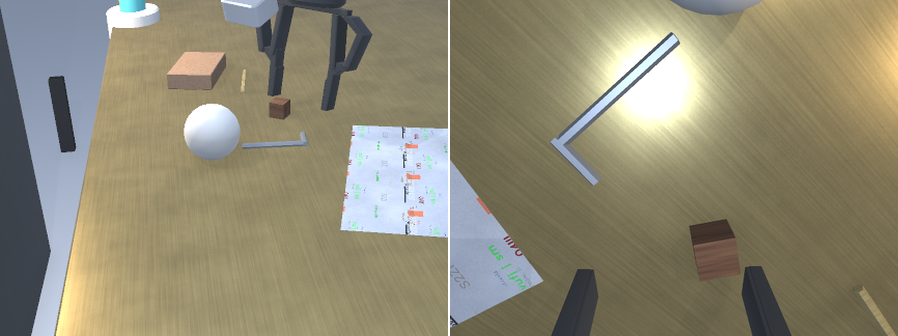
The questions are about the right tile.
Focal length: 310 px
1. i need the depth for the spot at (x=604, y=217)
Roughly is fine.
About 144 mm.
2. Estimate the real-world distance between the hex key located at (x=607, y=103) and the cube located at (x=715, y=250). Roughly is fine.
About 76 mm.
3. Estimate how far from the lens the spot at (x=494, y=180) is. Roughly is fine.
About 137 mm.
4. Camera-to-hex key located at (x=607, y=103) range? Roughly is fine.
About 125 mm.
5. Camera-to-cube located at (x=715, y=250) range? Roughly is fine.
About 131 mm.
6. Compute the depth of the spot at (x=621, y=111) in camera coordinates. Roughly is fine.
About 131 mm.
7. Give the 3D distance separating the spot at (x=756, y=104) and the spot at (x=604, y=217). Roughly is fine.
About 85 mm.
